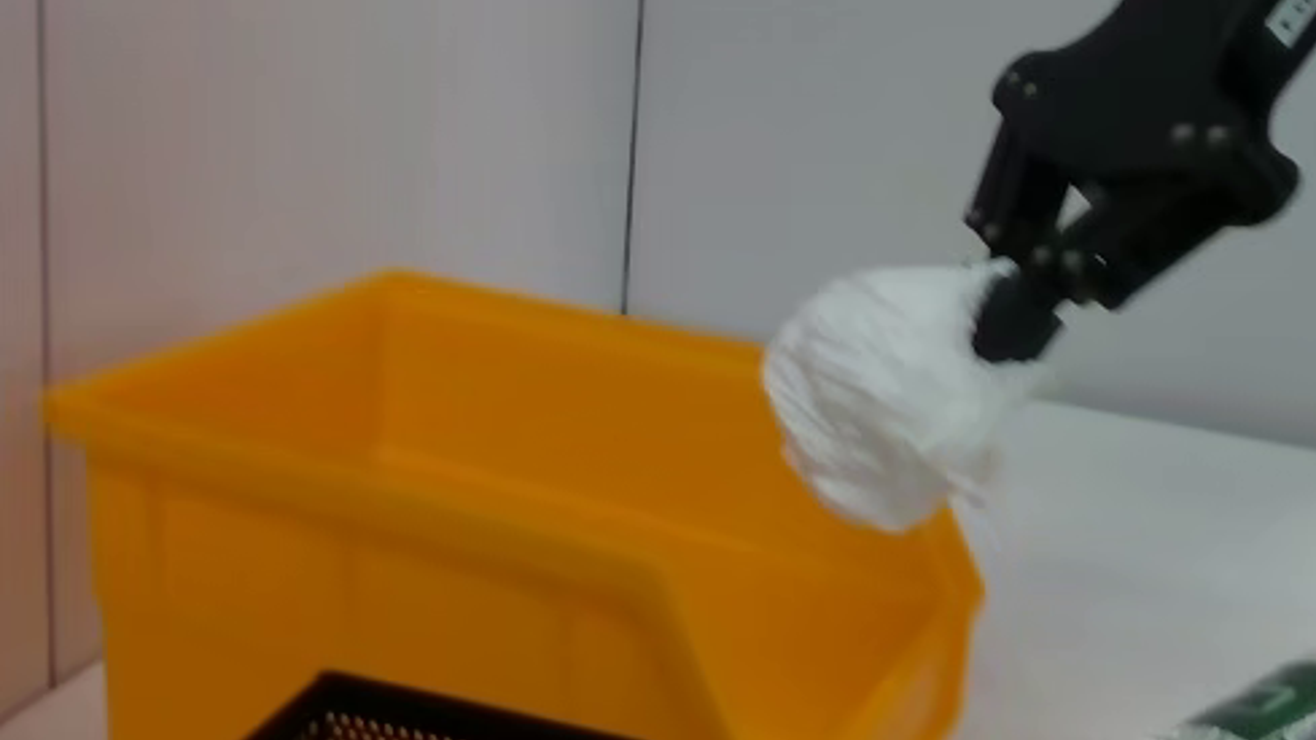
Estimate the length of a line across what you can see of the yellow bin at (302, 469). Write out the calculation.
Actual size ~ 23.0 cm
Edge pixels: (92, 520), (951, 520)
Size in the image = 951 - 92 = 859 px
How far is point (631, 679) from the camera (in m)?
0.368
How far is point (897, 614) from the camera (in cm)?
47.6
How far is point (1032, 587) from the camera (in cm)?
61.1
